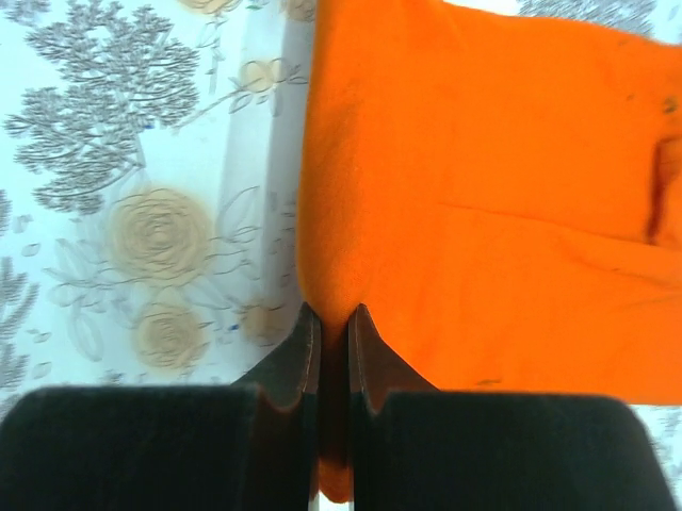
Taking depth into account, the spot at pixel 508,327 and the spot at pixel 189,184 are 0.162 meters apart.
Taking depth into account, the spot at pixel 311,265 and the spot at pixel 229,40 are 0.103 meters apart.
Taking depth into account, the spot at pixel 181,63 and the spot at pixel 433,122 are 0.107 meters apart.
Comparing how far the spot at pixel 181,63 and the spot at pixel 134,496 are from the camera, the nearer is the spot at pixel 134,496.
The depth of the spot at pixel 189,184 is 0.171 meters.
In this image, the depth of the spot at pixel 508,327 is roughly 0.206 meters.
